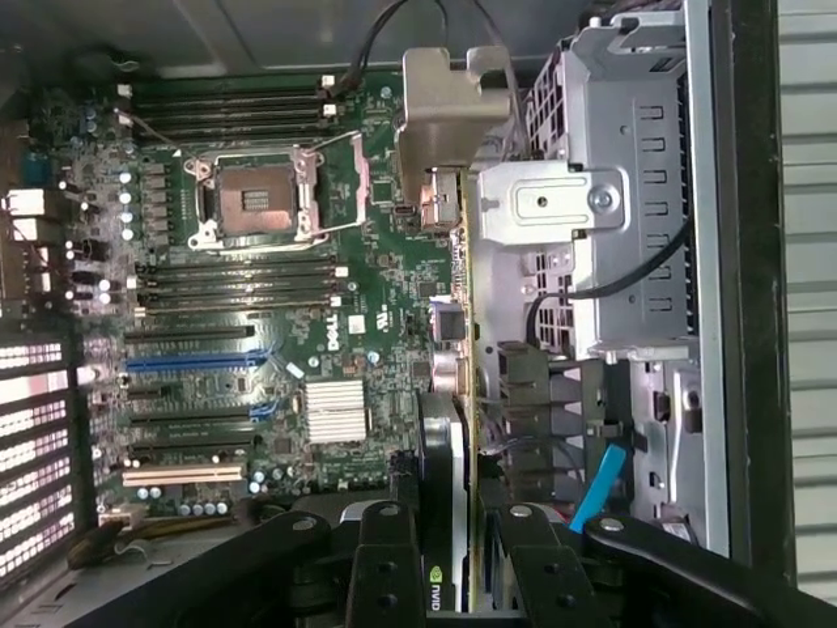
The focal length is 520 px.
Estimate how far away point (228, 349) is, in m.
0.383
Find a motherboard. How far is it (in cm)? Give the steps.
Pixel: (256, 275)
Endpoints: (72, 312), (451, 250)
Apparent size = sqrt((451 - 72)^2 + (312 - 250)^2) = 384 px
True size: about 28.6 cm
Depth = focal length * true size / apparent size = 520 * 28.6 / 384 = 38.7 cm
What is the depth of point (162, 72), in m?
0.372
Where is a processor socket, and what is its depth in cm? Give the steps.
Pixel: (256, 196)
Endpoints: (220, 202), (294, 198)
Apparent size = sqrt((294 - 220)^2 + (202 - 198)^2) = 74 px
True size: about 5.5 cm
Depth = focal length * true size / apparent size = 520 * 5.5 / 74 = 38.6 cm
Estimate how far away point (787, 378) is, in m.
0.242
